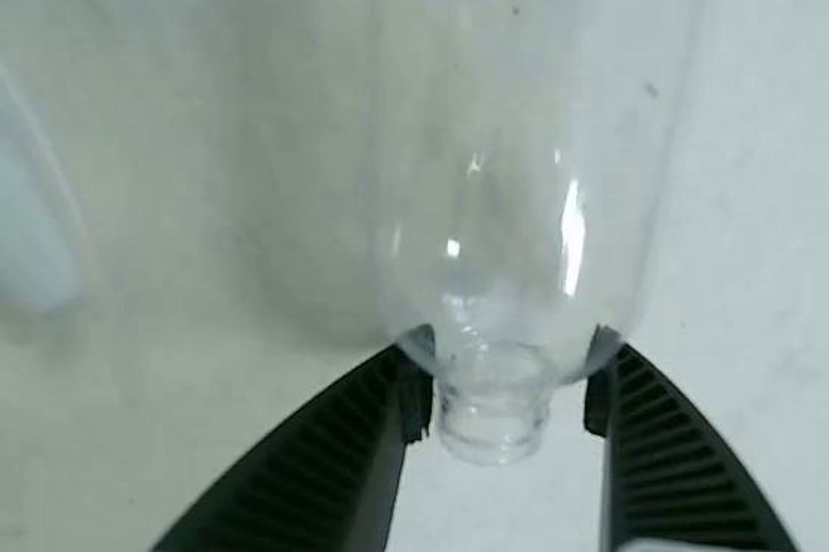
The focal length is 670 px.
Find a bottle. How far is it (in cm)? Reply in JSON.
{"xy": [529, 51], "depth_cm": 12.3}
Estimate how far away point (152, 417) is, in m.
0.125
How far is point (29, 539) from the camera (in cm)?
12.5
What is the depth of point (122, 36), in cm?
10.0
